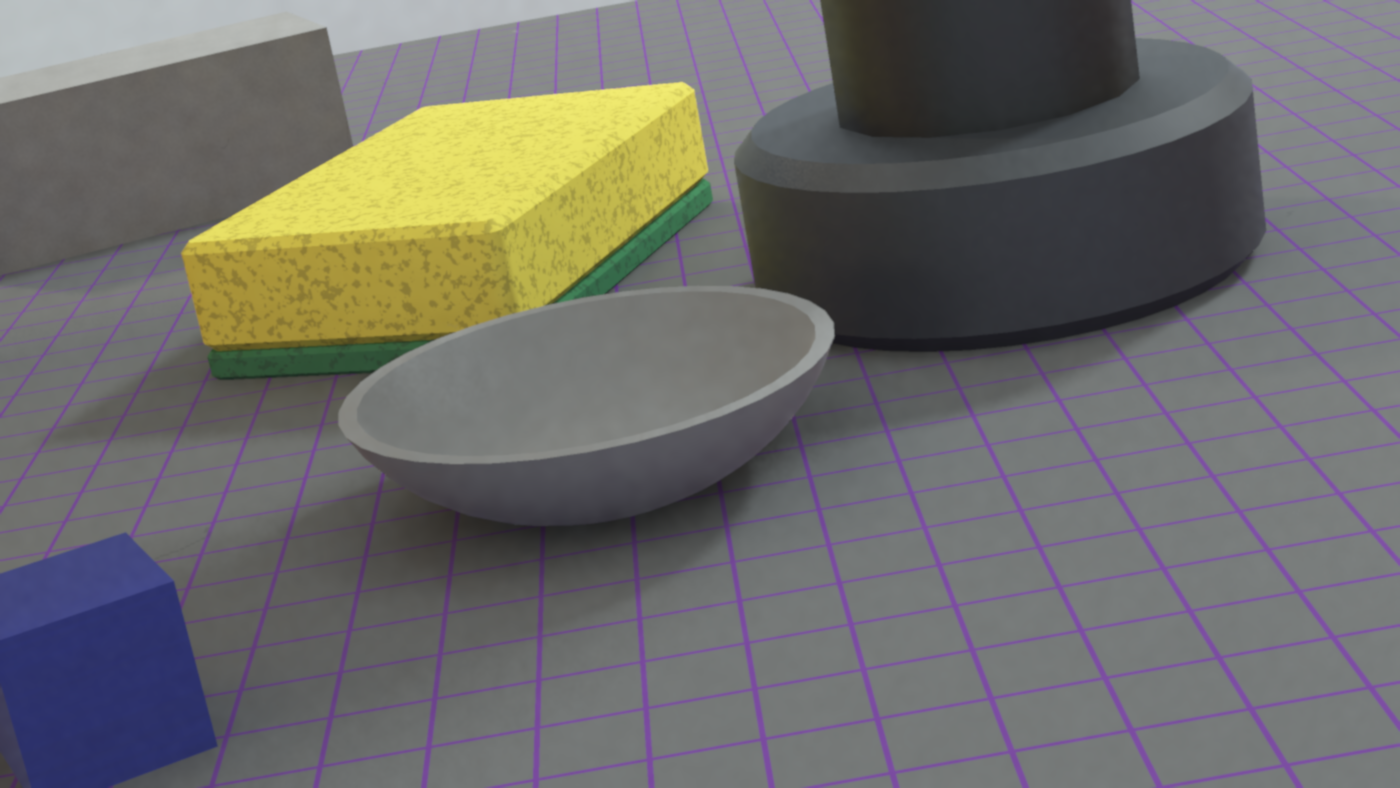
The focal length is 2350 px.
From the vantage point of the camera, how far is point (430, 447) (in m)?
0.390

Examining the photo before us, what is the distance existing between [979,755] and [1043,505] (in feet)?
0.244

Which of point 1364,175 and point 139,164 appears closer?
point 1364,175

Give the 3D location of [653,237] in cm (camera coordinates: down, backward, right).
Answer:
(-3.4, -51.1, -1.0)

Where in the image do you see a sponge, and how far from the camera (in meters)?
(447, 229), 0.447 meters

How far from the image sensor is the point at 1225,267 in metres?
0.421

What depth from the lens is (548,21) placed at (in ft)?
2.731

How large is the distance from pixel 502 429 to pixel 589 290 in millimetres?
83

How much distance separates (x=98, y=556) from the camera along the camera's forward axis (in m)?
0.321

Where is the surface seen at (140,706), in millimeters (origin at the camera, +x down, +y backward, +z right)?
(41, -308, -73)

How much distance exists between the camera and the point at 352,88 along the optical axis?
2.533 ft

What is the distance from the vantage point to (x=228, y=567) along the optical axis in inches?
14.86

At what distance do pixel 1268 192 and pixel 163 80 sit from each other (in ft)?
0.944

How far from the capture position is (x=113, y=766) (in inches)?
12.14

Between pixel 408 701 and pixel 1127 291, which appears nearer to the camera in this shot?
pixel 408 701

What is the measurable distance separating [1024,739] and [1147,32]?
39.9 centimetres

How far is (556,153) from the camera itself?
0.490m
